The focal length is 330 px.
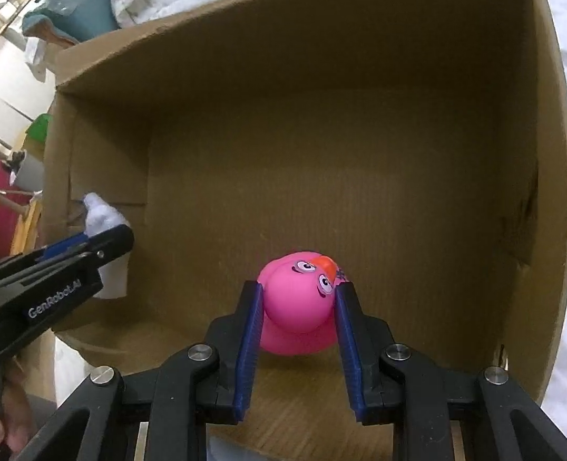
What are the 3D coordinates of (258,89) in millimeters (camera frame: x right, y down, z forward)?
(-18, -94, 204)

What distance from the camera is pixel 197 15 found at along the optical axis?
0.370 feet

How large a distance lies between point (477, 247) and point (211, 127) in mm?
204

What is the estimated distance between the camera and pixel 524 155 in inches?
4.05

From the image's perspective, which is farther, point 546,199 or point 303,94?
point 303,94

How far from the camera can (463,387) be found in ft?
0.21

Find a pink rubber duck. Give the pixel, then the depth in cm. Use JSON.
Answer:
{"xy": [300, 303], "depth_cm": 11.6}

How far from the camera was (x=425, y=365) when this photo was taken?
6.9 centimetres

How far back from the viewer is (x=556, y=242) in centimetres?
7.1

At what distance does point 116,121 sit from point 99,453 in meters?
0.25

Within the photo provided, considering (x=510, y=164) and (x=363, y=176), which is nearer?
(x=510, y=164)

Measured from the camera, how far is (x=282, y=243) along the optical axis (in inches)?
8.39

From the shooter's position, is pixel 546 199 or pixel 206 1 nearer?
pixel 546 199

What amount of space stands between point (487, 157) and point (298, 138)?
0.393 ft

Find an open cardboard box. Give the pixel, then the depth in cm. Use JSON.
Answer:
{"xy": [355, 18], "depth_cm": 11.0}

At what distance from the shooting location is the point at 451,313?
16.6cm

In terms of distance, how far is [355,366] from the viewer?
7.4cm

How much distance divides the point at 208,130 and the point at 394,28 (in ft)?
0.54

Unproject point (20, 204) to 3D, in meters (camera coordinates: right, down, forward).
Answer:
(-1.353, -0.106, 1.256)
